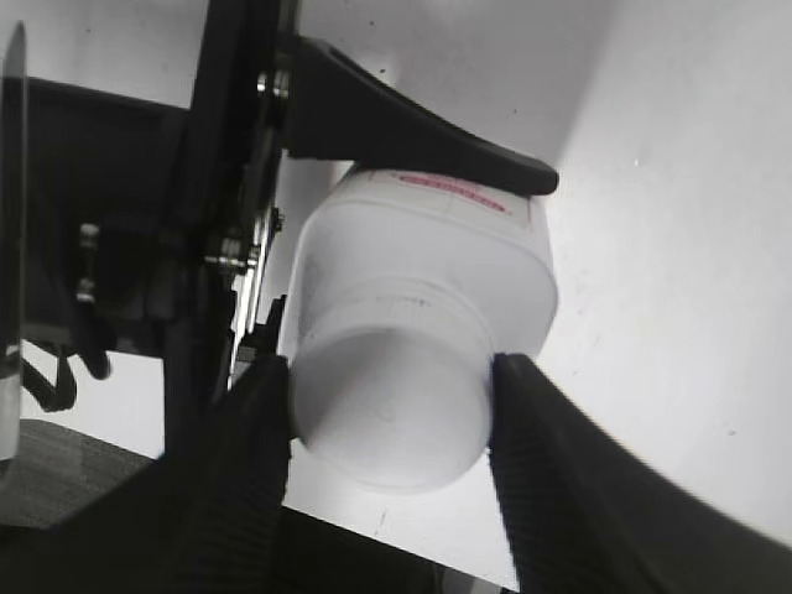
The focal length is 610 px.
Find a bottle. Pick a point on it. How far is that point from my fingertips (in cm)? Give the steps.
Where the fingertips would meet: pixel (393, 401), depth ≈ 12.1 cm
Bottle: pixel (422, 275), depth ≈ 11.6 cm
Ahead = object depth − fingertip depth = 11.6 − 12.1 = -0.5 cm
Right of the fingertips ≈ 0.6 cm
Down from the fingertips ≈ -2.5 cm
Straight-line distance = √(ahead² + right² + down²) = √((-0.5)² + 0.6² + (-2.5)²) = 2.6 cm
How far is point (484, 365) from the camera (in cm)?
10.8
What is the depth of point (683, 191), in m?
0.20
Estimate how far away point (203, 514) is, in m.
0.07
